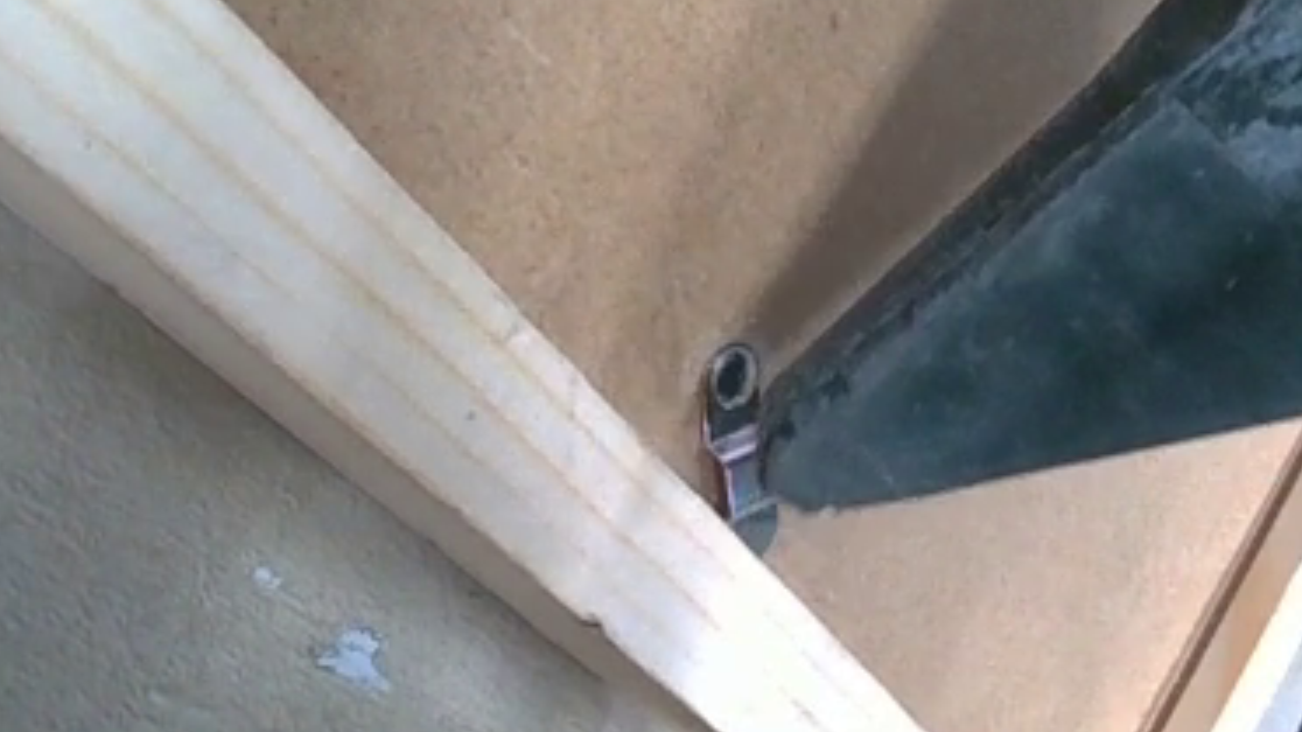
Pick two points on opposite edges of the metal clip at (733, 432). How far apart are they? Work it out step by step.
Actual size: about 2.0 cm
Endpoints: (724, 349), (747, 543)
Size in the image = sqrt((747 - 724)^2 + (543 - 349)^2) = 195 px
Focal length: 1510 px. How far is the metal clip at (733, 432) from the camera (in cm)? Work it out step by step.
Depth = focal length * actual size / size in the image = 1510 * 2.0 / 195 = 15.5 cm
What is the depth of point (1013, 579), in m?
0.19
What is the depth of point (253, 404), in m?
0.12
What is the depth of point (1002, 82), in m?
0.16
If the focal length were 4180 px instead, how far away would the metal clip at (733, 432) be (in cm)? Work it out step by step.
Depth = focal length * actual size / size in the image = 4180 * 2.0 / 195 = 42.9 cm
